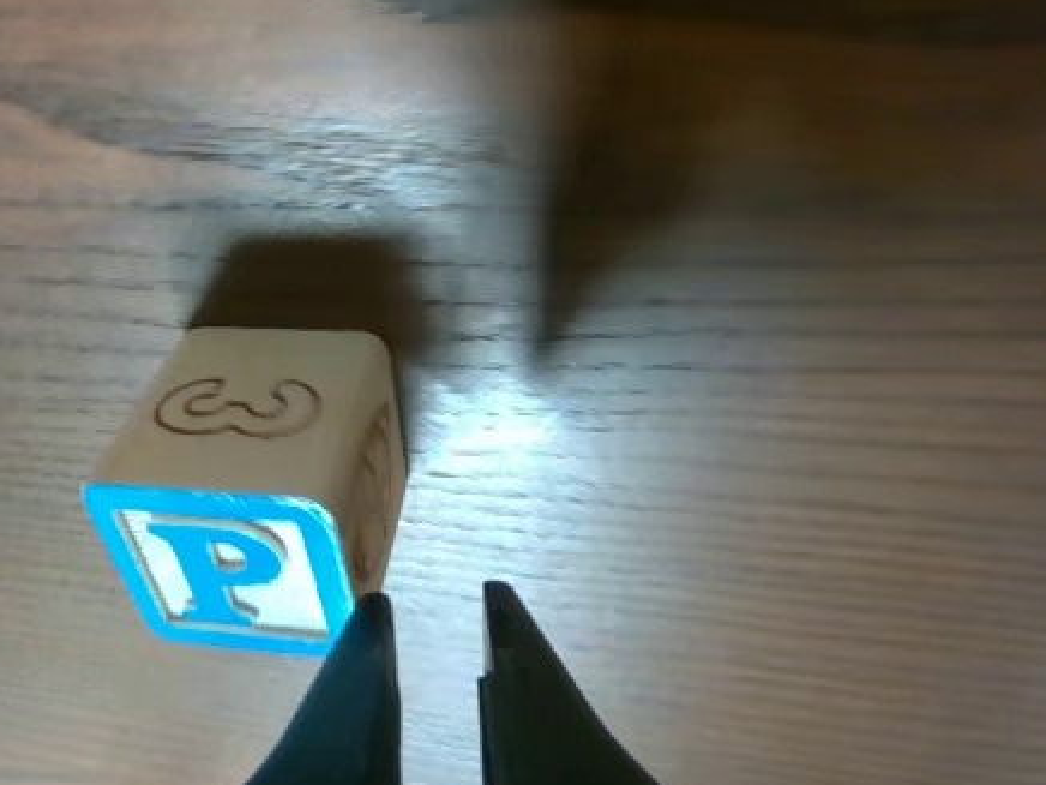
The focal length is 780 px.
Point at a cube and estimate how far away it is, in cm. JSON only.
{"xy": [248, 478], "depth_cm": 8.7}
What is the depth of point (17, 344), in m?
0.118
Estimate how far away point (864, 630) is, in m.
0.124
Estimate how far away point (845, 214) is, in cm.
8.4
